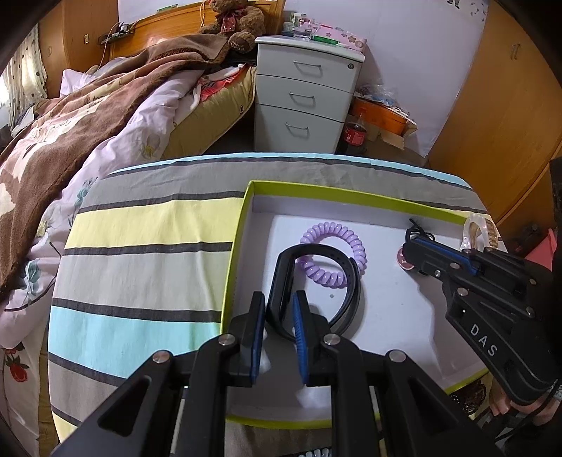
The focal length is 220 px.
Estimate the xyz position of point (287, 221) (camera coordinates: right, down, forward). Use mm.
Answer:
(8, -16, 171)

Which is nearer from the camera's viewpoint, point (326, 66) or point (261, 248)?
point (261, 248)

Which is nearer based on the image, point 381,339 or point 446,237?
point 381,339

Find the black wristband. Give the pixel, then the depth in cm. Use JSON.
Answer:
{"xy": [316, 281], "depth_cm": 14.3}

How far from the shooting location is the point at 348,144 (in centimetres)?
90.4

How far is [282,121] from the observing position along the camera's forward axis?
2.689ft

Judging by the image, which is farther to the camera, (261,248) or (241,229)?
(261,248)

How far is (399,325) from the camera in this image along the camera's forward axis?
0.133 metres

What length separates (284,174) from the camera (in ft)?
0.662

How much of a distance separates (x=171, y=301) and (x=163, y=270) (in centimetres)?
2.5

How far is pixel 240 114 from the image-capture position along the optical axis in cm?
72.7

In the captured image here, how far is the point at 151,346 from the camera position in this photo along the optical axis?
0.111 m

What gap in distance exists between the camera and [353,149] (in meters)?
0.926

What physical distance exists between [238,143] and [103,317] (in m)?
1.053

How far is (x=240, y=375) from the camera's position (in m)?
0.064

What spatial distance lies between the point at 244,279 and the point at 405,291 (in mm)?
125

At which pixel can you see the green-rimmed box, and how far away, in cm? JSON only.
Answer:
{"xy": [242, 225], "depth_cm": 13.6}

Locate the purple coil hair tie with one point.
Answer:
(354, 244)

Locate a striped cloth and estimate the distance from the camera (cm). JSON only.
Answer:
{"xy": [140, 246], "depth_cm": 14.8}

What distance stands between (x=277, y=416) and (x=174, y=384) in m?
0.074

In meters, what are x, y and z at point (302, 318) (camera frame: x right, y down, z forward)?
(0.011, 0.034, 0.092)
